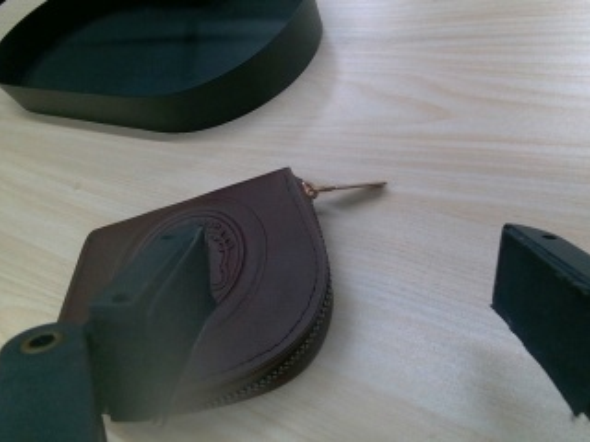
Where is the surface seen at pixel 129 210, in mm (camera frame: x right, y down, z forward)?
(-90, -6, 225)

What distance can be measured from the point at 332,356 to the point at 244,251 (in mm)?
51

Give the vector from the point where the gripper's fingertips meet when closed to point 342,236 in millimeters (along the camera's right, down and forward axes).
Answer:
(6, 0, 62)

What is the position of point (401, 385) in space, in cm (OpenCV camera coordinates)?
(3.6, 5.6, 13.3)

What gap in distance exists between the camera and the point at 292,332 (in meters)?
0.132

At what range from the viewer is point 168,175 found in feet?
0.760

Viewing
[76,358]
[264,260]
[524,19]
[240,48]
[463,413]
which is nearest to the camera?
[76,358]

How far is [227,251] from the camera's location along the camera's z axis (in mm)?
155

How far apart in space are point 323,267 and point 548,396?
3.18 inches

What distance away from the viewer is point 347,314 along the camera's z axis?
0.504 feet

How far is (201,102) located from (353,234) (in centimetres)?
12.2

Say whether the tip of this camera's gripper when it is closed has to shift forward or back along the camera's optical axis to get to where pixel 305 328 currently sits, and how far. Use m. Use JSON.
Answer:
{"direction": "forward", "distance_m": 0.020}

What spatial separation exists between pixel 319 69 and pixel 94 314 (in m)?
0.213

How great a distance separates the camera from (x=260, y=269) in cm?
14.7

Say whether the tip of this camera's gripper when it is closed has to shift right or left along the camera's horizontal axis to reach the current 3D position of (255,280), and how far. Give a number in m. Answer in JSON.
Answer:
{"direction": "left", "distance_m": 0.029}

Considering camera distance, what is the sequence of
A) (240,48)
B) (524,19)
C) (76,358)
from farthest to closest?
(240,48), (524,19), (76,358)

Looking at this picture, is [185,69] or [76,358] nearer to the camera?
[76,358]

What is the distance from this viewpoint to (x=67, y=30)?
15.42 inches

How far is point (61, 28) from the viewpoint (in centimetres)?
39.0

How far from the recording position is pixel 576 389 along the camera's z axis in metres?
0.068

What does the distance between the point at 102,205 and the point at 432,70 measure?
20.0 centimetres

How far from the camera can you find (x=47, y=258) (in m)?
0.225

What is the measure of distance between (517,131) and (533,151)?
0.53 inches

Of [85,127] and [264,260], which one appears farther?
[85,127]

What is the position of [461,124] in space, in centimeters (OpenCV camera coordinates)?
(8.0, -4.6, 18.6)

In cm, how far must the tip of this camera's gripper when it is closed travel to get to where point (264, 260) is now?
4.6

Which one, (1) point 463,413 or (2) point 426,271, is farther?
(2) point 426,271
